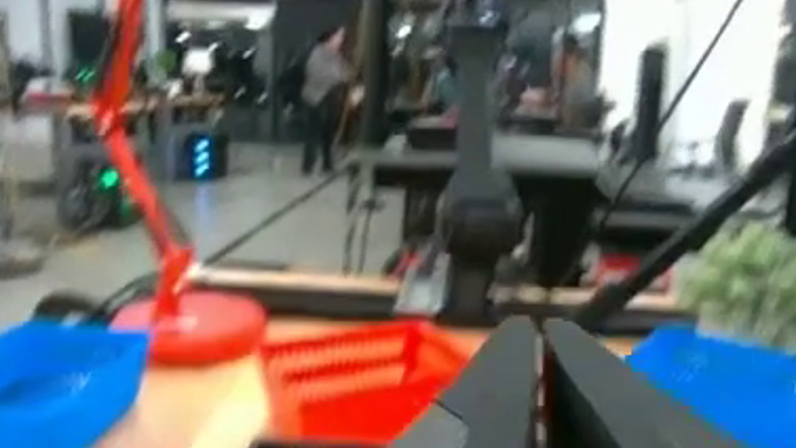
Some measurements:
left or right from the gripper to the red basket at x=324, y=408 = left
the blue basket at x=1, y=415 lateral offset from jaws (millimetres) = left: 297
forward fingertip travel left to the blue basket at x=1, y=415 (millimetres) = 255
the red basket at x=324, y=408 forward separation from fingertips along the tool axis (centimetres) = 30
